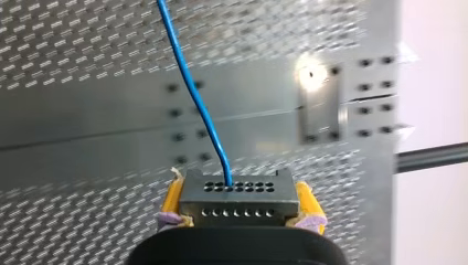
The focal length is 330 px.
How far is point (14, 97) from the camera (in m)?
0.385
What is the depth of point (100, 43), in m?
0.382
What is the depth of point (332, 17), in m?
0.404
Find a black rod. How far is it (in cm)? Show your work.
Location: (449, 155)
Endpoints: (431, 148), (434, 166)
Apparent size = √((434 - 431)² + (166 - 148)²) = 18 px
True size ≈ 2.8 cm
Distance = focal length · true size / apparent size = 330 · 2.8 / 18 = 51.3 cm
